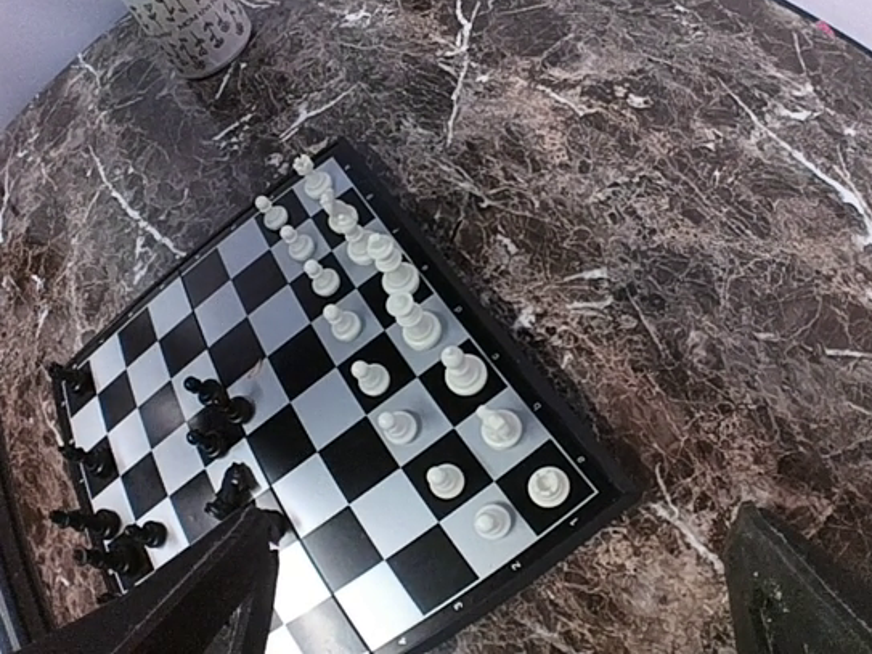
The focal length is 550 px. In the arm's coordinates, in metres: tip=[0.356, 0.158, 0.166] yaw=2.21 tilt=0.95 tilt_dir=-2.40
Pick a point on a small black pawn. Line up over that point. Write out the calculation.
Small black pawn: pixel (151, 534)
Where the gripper would land: (550, 544)
Offset right in the picture ≈ -0.212 m
Offset up in the picture ≈ -0.013 m
Picture right, in the arm's axes = (cos(yaw), sin(yaw)) = (cos(2.21), sin(2.21)) = (-0.597, 0.803)
Picture up, in the arm's axes = (-sin(yaw), cos(yaw)) = (-0.803, -0.597)
Move = offset right × picture right + offset up × picture up = -0.212 × (-0.597, 0.803) + (-0.013) × (-0.803, -0.597) = (0.137, -0.162) m
Target = tip + move = (0.356, 0.158) + (0.137, -0.162) = (0.493, -0.004) m
Length of the move = √(0.137² + (-0.162)²) = 0.212 m
Lined up before moving (within 0.02 m)? 0.212 ≥ 0.02, so no
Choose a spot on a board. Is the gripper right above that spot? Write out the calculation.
Board: pixel (387, 569)
Where the gripper would land: (550, 544)
Offset right in the picture ≈ -0.073 m
Offset up in the picture ≈ -0.013 m
Picture right, in the arm's axes = (cos(yaw), sin(yaw)) = (cos(2.21), sin(2.21)) = (-0.597, 0.803)
Picture up, in the arm's axes = (-sin(yaw), cos(yaw)) = (-0.803, -0.597)
Move = offset right × picture right + offset up × picture up = -0.073 × (-0.597, 0.803) + (-0.013) × (-0.803, -0.597) = (0.054, -0.051) m
Target = tip + move = (0.356, 0.158) + (0.054, -0.051) = (0.410, 0.107) m
Length of the move = √(0.054² + (-0.051)²) = 0.074 m
Lined up (within 0.02 m)? 0.074 ≥ 0.02, so no
